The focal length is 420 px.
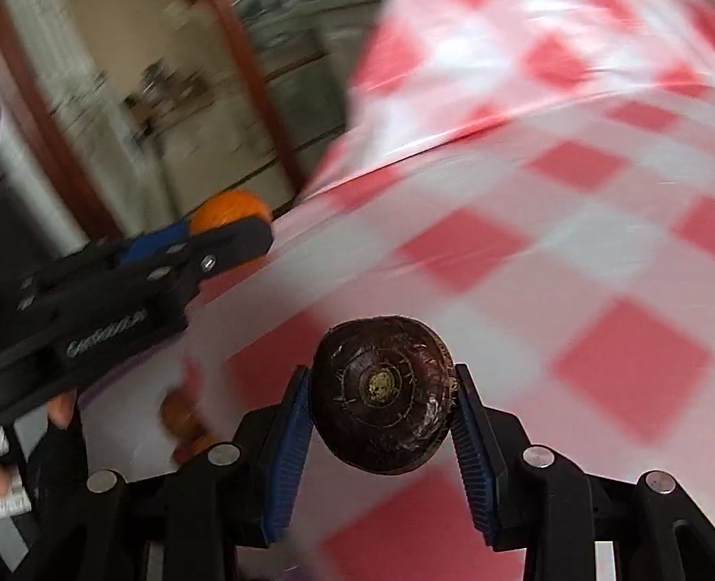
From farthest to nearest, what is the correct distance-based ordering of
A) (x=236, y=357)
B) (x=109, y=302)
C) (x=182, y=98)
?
(x=182, y=98), (x=236, y=357), (x=109, y=302)

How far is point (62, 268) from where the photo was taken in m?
0.158

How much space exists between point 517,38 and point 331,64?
123.3cm

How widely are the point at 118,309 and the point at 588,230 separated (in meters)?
0.220

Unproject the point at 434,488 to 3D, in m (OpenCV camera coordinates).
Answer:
(0.027, 0.073, 0.138)

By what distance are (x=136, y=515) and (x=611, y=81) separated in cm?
43.4

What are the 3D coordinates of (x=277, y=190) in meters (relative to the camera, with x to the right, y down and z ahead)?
(-0.377, -0.464, 1.878)

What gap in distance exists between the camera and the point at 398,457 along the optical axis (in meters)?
0.102

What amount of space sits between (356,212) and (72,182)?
53.16 inches

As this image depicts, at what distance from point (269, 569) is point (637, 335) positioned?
0.587 ft

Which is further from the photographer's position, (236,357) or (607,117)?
(607,117)

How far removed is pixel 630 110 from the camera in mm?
275

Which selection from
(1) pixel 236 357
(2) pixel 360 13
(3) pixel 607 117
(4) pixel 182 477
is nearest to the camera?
(4) pixel 182 477

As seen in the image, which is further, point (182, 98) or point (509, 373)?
point (182, 98)

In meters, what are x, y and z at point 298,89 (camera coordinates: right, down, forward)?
(-0.238, -0.772, 1.465)

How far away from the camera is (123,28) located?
2.066 meters

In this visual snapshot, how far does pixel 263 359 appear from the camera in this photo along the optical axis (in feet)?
0.697

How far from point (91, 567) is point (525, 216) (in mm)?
244

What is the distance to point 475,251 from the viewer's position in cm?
21.9

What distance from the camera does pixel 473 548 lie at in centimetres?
11.7

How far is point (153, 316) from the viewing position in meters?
0.115

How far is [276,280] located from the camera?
257 mm
